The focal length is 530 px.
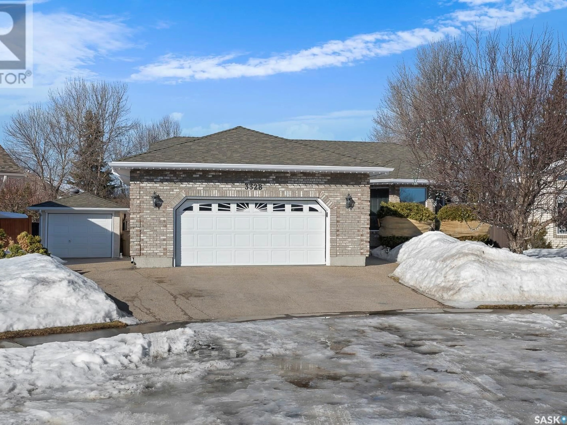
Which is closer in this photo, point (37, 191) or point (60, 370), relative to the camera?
point (60, 370)

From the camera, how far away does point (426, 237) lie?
1765cm

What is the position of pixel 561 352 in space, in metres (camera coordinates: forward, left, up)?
(7.53, -3.92, -1.98)

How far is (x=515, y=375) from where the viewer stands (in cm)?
643

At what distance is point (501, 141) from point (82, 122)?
1201 inches

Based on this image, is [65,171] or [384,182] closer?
[384,182]

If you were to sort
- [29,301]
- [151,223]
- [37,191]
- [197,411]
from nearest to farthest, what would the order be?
[197,411], [29,301], [151,223], [37,191]

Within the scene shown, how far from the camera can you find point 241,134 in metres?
19.5

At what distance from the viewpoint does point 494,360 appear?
7.09 m

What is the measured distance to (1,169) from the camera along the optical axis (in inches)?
678

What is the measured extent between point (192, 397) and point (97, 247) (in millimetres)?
18676

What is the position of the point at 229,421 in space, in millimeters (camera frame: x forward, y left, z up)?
(5010, 515, -1975)

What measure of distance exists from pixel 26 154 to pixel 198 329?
3382 centimetres

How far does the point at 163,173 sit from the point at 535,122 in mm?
10756

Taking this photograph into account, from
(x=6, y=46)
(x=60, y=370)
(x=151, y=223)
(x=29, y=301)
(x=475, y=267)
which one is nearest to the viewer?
(x=60, y=370)

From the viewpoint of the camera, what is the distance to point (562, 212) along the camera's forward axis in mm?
14939

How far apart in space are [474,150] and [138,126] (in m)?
34.7

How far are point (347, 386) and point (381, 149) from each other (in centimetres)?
2147

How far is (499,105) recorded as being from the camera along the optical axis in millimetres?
14582

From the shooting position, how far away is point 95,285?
436 inches

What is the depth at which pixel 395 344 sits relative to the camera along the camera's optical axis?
8035 mm

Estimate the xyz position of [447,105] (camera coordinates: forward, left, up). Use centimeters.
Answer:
(1582, -486, 319)
